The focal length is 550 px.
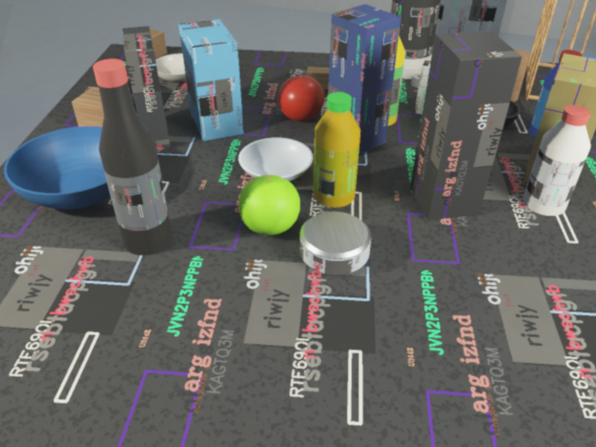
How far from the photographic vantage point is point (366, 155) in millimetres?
853

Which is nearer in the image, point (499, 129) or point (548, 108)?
point (499, 129)

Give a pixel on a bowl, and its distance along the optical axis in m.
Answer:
[59, 168], 0.802 m

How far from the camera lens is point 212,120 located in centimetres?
86.6

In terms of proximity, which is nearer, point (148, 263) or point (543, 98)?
point (148, 263)

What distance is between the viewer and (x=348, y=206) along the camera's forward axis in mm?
754

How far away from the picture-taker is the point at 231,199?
2.512ft

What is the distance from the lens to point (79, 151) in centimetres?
81.6

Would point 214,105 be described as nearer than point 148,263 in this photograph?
No

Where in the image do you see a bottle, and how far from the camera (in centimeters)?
[559,163], 69.1 centimeters

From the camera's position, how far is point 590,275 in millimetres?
652

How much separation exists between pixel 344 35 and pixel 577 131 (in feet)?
1.08

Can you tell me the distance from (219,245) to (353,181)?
0.649 ft

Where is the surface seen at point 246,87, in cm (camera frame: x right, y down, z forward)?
(-9.7, -25.4, 103.3)

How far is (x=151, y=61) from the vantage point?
772 millimetres

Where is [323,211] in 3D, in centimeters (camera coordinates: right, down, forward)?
(3.4, -1.6, 74.5)

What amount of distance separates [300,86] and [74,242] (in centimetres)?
42.0

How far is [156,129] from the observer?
0.84m

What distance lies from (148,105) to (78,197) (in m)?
0.19

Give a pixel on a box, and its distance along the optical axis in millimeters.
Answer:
(212, 78), 824 millimeters
